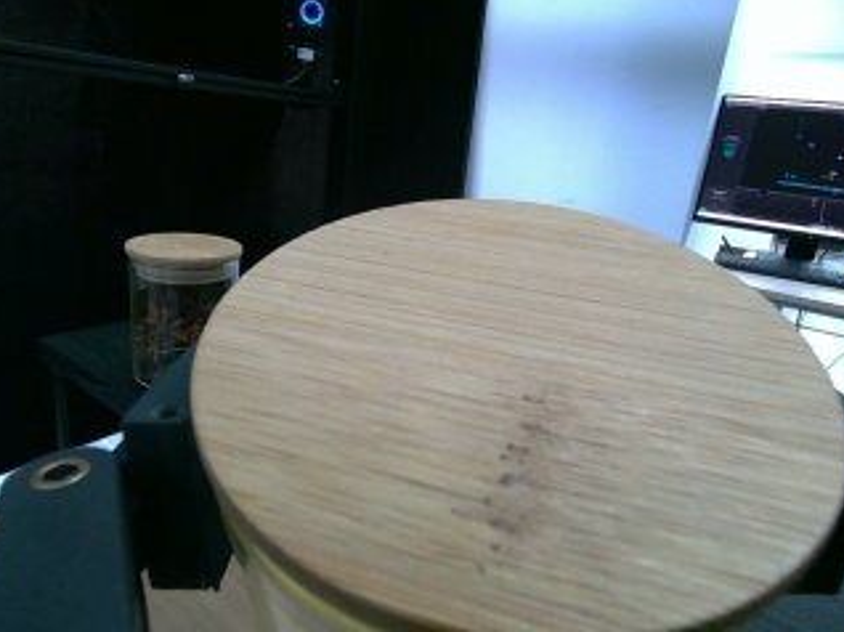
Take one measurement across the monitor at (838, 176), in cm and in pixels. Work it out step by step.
True span ~ 35.2 cm
Edges: (834, 240), (843, 105)
Span in pixels = sqrt((843 - 834)**2 + (240 - 105)**2) = 135 px
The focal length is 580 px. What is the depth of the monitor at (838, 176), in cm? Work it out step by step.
Distance from the camera = focal length * true span / span in pixels = 580 * 35.2 / 135 = 151.2 cm
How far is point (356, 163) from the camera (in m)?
1.684
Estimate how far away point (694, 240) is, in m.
1.763
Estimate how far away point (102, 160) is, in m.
1.226
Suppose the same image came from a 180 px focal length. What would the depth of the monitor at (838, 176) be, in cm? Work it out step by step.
Distance from the camera = focal length * true span / span in pixels = 180 * 35.2 / 135 = 46.9 cm
